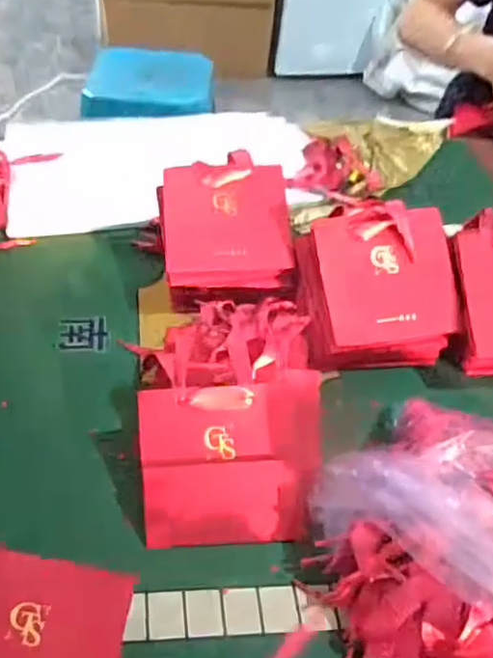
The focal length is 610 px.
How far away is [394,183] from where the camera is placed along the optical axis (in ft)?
3.036

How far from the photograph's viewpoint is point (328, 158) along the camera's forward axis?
0.965 metres

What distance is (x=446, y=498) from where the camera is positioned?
437mm

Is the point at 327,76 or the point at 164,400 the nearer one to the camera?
the point at 164,400

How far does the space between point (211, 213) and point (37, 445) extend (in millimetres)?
323

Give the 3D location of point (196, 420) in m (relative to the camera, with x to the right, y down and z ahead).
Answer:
(-0.046, 0.083, 0.531)

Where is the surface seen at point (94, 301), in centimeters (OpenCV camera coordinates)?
(-18.1, -2.9, 71.4)

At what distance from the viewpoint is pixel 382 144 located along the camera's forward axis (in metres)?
0.997

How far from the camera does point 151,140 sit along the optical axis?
3.203 ft

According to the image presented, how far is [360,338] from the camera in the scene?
64.3cm

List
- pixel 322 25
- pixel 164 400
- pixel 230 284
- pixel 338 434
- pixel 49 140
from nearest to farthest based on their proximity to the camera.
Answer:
pixel 164 400
pixel 338 434
pixel 230 284
pixel 49 140
pixel 322 25

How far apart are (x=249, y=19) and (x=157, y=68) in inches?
44.30

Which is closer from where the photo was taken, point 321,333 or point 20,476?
point 20,476

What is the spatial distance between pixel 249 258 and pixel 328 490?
0.299 meters

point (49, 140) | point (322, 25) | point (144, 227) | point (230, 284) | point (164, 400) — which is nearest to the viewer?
point (164, 400)

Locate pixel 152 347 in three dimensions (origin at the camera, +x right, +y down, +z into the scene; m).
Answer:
(-0.106, 0.024, 0.673)

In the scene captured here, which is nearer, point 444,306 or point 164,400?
point 164,400

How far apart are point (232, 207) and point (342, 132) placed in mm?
409

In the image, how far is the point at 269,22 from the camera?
2.316 m

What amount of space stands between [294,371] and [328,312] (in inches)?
3.81

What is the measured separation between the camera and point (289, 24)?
225.8 cm

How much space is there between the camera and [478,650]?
0.391m

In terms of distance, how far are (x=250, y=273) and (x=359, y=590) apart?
0.367 metres
